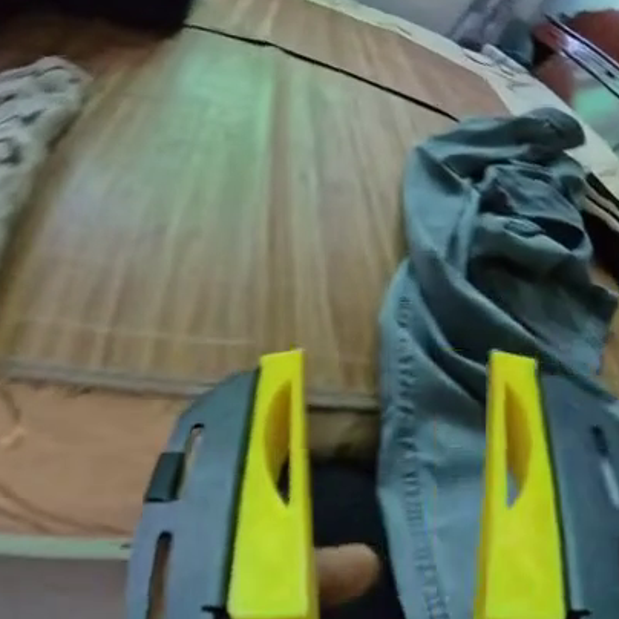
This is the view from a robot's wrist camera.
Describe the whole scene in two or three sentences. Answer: A gripper with two yellow-faced jaws reaches over a broad, brown surface with a wood grain. A crumpled pair of blue jeans lies on the right, and a patterned pale cloth is at the left edge. The image is somewhat blurry, with a greenish glare on the surface.
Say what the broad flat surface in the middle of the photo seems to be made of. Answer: Wood, or a wood-look material
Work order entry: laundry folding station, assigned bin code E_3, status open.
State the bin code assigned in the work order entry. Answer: The assigned bin code is E_3.
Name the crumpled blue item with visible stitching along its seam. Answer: A pair of jeans
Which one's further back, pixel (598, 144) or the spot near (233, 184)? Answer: Pixel (598, 144).
